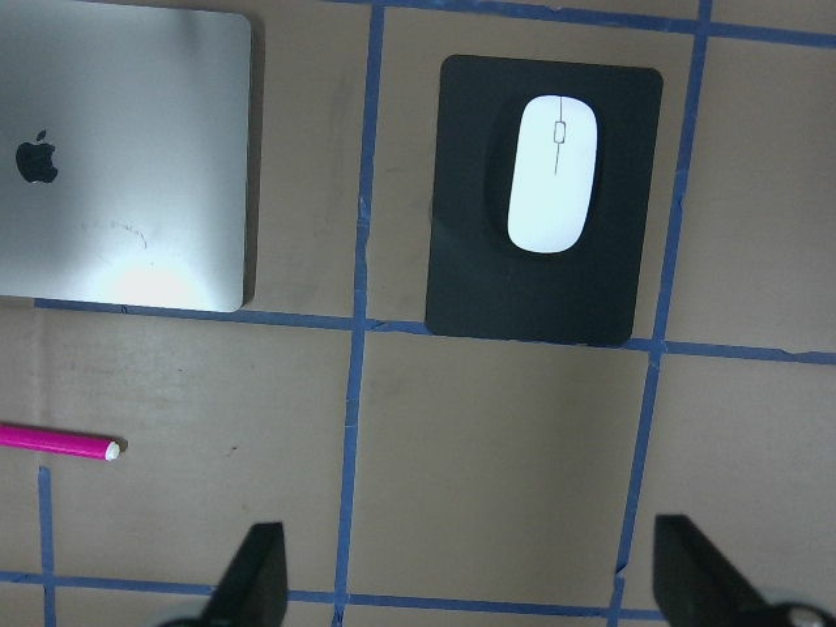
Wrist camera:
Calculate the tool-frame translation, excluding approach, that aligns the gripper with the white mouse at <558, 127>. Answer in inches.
right by 3.4 in and up by 6.5 in
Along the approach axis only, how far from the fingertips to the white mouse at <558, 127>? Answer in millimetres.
around 289 mm
